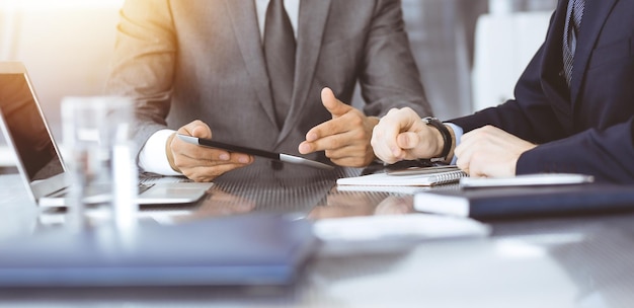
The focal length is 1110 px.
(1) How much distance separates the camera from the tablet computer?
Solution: Roughly 1.53 meters from the viewpoint.
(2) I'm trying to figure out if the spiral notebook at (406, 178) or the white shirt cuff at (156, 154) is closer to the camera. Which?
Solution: the spiral notebook
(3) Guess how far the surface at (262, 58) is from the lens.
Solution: 2.17 meters.
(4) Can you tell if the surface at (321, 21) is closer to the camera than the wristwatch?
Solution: Nope
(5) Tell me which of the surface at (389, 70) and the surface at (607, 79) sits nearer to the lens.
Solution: It looks like the surface at (607, 79) is nearer.
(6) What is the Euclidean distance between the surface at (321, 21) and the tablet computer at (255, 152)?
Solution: They're about 0.73 meters apart.
